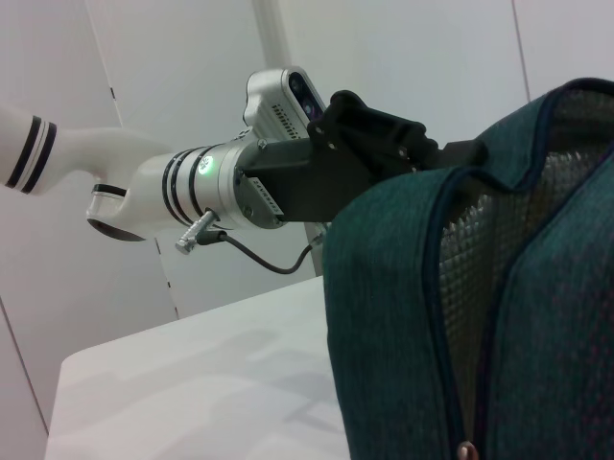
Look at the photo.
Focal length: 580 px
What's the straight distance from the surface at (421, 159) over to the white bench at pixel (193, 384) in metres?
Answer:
About 0.357 m.
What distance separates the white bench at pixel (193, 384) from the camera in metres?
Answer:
The depth is 0.540 m.
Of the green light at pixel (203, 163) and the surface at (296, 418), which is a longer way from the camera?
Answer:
Probably the surface at (296, 418).
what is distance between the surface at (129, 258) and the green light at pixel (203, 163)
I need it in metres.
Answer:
roughly 1.303 m
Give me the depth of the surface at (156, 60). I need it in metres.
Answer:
The depth is 1.493 m.
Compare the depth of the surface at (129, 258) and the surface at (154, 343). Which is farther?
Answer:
The surface at (129, 258).
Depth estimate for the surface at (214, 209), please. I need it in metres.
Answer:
About 0.354 m.
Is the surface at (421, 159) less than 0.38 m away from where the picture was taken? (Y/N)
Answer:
Y
